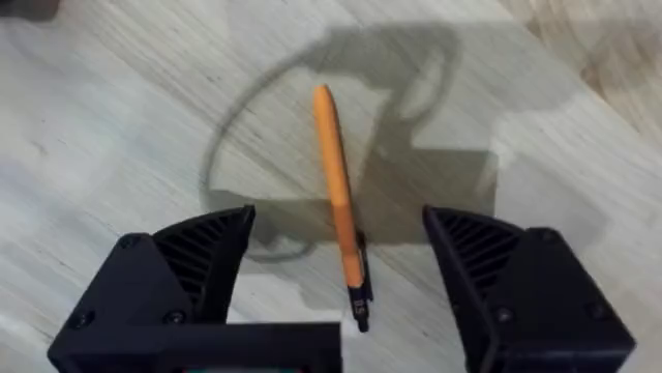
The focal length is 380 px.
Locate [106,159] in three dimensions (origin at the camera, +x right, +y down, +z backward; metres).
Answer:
(-0.131, -0.013, -0.215)

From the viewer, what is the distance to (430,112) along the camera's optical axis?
0.19 metres

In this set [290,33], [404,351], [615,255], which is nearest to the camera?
[290,33]

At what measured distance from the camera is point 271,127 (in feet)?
0.66

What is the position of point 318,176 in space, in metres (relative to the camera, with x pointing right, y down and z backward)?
(-0.010, -0.002, -0.207)

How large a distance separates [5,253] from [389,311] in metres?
0.25

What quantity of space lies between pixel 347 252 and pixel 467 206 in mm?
70

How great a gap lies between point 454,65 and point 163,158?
0.532 ft

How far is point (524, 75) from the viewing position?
18.1cm

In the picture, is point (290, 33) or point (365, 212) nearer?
point (290, 33)

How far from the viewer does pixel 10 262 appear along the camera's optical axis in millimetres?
246

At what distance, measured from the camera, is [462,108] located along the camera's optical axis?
0.620 feet

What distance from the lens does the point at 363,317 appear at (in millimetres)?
224

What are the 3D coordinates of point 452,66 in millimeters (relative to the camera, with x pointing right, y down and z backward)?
(57, -55, -183)

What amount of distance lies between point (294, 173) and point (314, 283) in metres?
0.07

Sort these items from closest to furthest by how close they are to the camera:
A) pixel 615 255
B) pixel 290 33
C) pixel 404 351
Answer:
pixel 290 33 → pixel 615 255 → pixel 404 351

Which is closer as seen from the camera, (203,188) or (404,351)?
(203,188)

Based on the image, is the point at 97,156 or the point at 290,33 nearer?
the point at 290,33

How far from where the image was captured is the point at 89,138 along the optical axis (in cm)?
21.2

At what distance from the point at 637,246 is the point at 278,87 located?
209mm

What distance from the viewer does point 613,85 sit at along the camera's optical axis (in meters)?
0.18

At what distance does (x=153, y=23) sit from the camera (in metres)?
0.19

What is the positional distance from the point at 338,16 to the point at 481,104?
0.08 m
